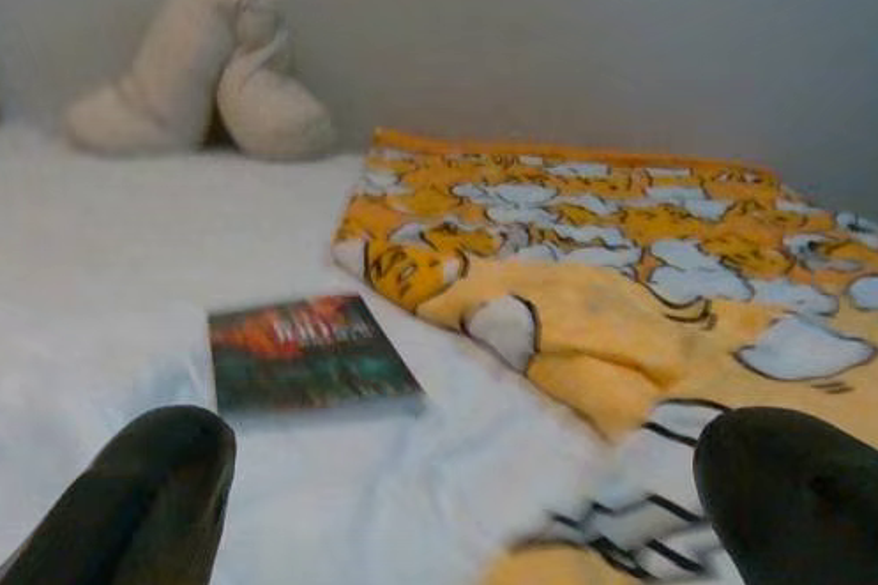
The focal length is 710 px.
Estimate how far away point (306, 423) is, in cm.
47.2
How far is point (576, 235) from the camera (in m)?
0.894
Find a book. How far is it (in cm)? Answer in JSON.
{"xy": [310, 354], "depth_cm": 55.1}
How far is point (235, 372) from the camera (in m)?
0.520
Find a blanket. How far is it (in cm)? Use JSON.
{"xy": [645, 361], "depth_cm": 48.8}
